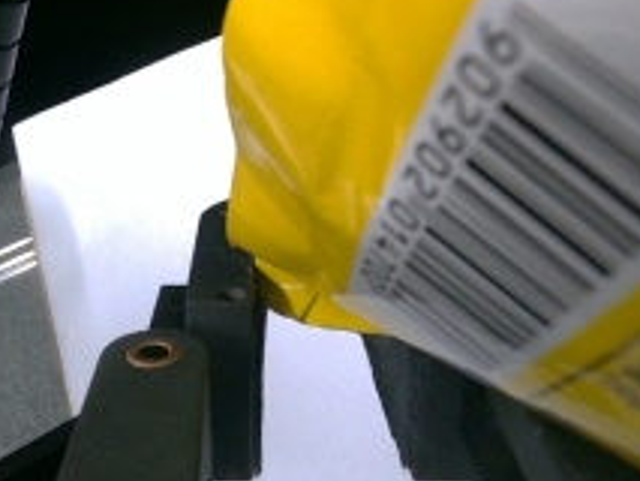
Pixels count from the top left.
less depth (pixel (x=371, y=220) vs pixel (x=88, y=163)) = pixel (x=371, y=220)
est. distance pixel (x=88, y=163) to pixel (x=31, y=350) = 81.0 cm
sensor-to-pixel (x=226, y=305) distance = 10.3 cm
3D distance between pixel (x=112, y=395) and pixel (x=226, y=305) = 2.6 cm
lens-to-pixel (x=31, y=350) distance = 102.4 cm
